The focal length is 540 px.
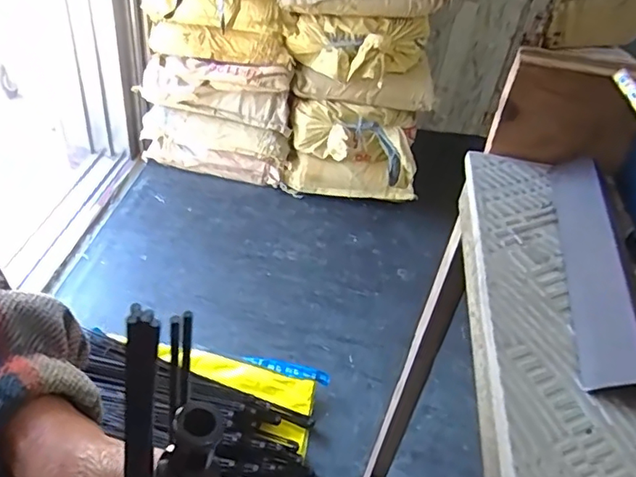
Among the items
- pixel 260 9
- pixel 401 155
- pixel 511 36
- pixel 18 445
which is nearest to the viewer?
pixel 18 445

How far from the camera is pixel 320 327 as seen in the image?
1.35 metres

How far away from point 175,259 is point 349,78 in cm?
70.1

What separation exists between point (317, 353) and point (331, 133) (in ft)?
2.19

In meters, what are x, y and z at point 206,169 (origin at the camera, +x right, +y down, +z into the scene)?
(-0.378, -0.233, 1.804)

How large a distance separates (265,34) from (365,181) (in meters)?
0.54

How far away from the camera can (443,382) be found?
4.283 ft

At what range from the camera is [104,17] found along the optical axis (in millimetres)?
1557

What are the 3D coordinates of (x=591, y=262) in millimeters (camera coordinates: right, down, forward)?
(192, 16, 396)

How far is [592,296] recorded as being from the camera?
0.37 metres

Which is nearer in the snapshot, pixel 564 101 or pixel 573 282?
pixel 573 282

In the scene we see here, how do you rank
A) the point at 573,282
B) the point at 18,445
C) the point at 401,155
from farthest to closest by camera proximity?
the point at 401,155
the point at 573,282
the point at 18,445

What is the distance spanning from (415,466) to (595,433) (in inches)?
35.82

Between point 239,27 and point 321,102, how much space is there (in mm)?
317

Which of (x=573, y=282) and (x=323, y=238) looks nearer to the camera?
(x=573, y=282)

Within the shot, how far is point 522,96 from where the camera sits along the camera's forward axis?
474mm

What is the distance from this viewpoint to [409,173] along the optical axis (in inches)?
62.19

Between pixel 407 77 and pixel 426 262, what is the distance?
541 mm

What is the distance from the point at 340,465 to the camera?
109.8 cm

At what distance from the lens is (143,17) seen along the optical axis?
61.15 inches

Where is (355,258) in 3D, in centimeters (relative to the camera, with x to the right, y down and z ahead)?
(11.0, 5.9, 161.1)

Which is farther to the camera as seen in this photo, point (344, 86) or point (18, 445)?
point (344, 86)

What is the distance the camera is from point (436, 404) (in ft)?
4.14
